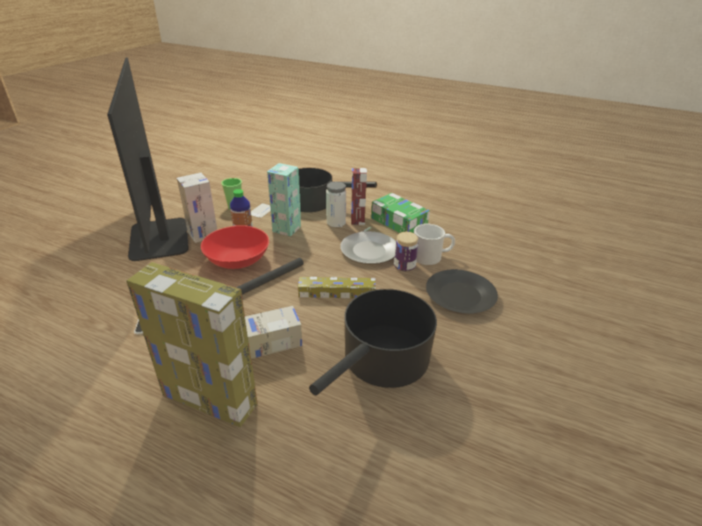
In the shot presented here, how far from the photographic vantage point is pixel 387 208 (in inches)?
60.28

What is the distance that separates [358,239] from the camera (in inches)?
58.08

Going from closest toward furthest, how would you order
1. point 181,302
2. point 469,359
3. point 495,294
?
point 181,302 → point 469,359 → point 495,294

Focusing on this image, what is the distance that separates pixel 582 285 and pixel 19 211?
1.806 metres

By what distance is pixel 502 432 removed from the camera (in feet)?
3.018

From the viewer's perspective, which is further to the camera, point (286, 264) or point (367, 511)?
point (286, 264)

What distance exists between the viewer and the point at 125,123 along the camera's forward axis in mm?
1150

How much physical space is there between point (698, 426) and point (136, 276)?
1.112 meters

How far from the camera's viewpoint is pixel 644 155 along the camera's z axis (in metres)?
2.118

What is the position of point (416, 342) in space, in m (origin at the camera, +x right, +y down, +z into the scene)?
(0.154, 0.188, 1.114)

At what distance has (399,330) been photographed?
1148mm

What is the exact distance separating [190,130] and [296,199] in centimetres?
110.5

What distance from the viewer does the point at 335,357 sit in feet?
3.530

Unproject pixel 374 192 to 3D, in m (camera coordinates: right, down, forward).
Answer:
(0.087, -0.265, 1.767)

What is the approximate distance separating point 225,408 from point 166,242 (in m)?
0.716

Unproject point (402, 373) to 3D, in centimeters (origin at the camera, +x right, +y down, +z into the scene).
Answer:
(10.7, 22.9, 98.1)

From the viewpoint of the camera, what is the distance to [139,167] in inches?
50.41

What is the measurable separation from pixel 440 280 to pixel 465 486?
591 mm

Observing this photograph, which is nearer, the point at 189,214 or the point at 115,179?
the point at 189,214

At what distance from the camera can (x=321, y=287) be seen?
1232 millimetres

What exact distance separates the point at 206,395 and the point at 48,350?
451 millimetres

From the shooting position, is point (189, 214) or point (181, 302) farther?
point (189, 214)

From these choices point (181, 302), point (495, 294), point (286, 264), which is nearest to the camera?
point (181, 302)
